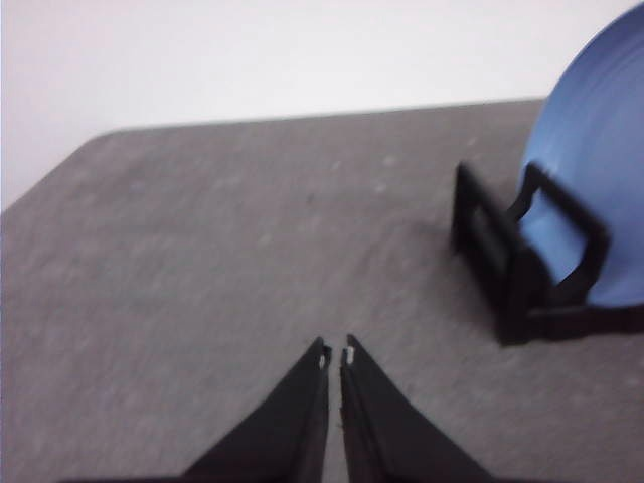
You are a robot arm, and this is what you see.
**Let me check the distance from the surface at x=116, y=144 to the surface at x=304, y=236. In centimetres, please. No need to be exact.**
40

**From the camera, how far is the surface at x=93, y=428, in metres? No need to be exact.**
0.26

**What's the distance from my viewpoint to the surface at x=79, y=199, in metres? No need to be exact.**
0.52

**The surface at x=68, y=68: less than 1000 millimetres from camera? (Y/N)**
Y

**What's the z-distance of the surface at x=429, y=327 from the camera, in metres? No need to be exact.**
0.31

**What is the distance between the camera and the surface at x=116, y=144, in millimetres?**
664

